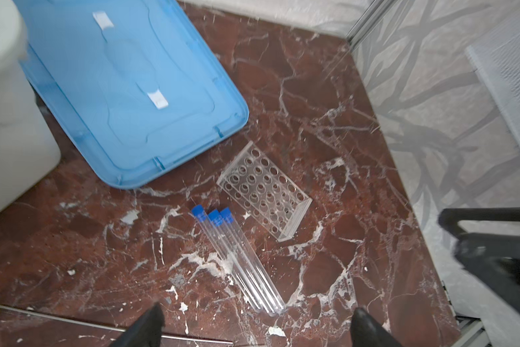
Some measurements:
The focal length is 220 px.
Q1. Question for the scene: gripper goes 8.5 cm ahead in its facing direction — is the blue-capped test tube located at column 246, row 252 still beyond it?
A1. yes

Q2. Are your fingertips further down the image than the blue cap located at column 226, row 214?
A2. Yes.

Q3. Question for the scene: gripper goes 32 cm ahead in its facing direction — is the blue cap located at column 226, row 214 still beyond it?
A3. no

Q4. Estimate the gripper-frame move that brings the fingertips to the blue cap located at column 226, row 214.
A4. 3.7 cm left, 8.0 cm down and 21.4 cm forward.

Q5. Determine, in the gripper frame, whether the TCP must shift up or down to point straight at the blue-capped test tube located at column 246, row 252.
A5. Down.

